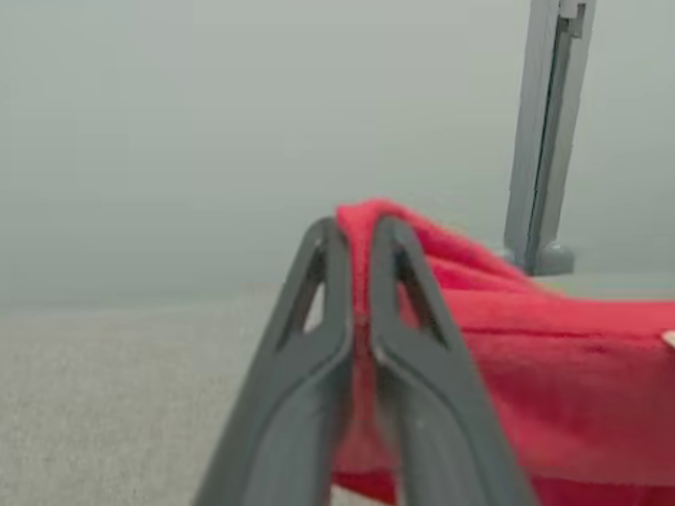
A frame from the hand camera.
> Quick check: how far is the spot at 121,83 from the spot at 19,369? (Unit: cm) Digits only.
31.7
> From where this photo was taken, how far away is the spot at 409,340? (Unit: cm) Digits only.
8.4
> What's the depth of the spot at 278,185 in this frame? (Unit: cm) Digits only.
69.1
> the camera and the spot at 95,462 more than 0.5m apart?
no
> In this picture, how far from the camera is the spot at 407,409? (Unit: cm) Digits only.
7.7
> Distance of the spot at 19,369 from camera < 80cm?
yes
